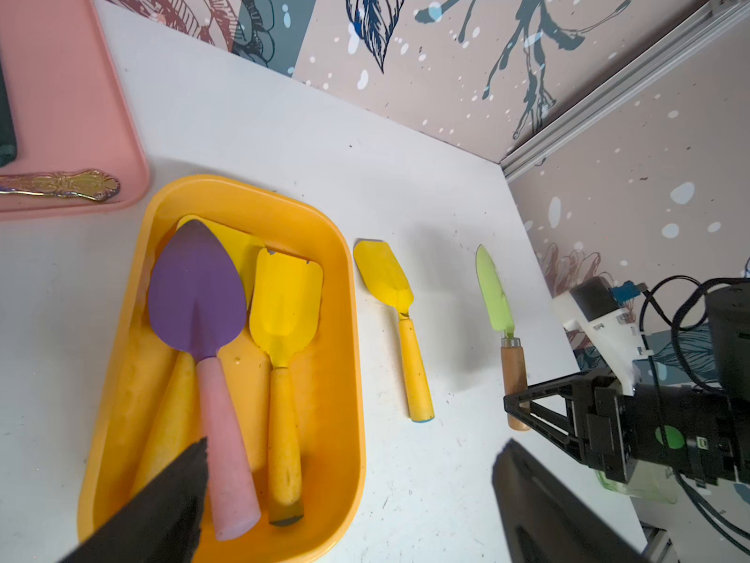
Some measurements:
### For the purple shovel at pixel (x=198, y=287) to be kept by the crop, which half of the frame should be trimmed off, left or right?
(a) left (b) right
b

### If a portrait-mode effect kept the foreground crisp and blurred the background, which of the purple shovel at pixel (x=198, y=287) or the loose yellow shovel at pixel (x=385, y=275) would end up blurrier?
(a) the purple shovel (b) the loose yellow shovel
b

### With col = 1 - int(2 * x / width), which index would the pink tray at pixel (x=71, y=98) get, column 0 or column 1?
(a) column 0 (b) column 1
b

